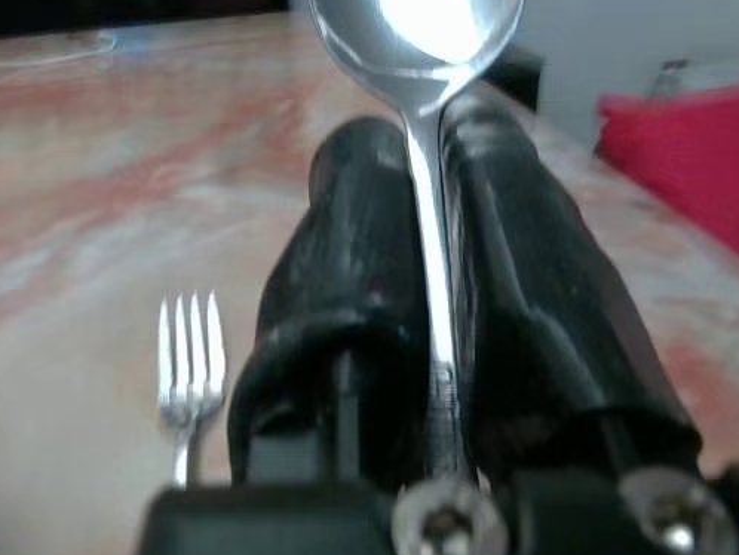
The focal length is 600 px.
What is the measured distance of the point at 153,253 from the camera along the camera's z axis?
0.961 ft

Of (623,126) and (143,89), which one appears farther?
(623,126)

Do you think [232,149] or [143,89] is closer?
[232,149]

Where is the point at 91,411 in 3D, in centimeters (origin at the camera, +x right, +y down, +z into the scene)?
(-9.5, 4.6, 20.7)

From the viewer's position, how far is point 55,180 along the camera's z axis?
0.37 metres

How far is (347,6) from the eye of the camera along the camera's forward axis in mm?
105

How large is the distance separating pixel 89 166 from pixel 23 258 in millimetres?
109

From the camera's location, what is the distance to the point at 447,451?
8.0 cm

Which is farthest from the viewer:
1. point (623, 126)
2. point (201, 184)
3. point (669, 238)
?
point (623, 126)

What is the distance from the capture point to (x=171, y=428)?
198 mm

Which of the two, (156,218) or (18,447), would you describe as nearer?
(18,447)

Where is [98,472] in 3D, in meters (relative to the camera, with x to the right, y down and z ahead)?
(-0.082, 0.059, 0.185)

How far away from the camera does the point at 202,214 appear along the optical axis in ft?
1.06

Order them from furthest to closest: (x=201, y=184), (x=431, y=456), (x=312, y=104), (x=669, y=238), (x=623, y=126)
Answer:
(x=623, y=126)
(x=312, y=104)
(x=201, y=184)
(x=669, y=238)
(x=431, y=456)

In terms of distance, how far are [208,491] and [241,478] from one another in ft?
0.05

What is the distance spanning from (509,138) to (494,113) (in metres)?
0.01

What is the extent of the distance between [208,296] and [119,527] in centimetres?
10.8

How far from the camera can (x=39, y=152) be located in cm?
41.3

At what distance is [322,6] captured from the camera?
0.11m

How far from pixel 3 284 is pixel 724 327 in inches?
12.38

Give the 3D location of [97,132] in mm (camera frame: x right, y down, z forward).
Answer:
(-200, -106, 439)

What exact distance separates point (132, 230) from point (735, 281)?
292 millimetres

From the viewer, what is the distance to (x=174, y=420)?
0.656ft
